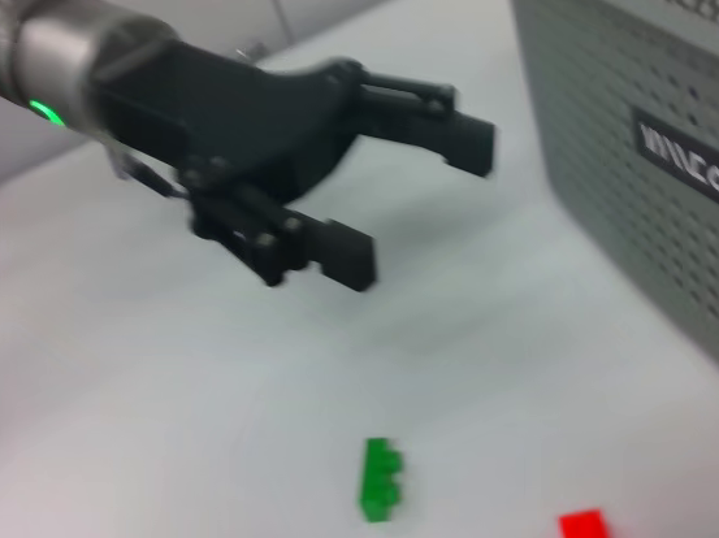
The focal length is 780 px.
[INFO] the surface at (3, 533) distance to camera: 40 cm
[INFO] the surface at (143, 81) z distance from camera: 31 cm
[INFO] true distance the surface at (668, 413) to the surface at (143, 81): 25 cm
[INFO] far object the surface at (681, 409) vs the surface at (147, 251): the surface at (147, 251)
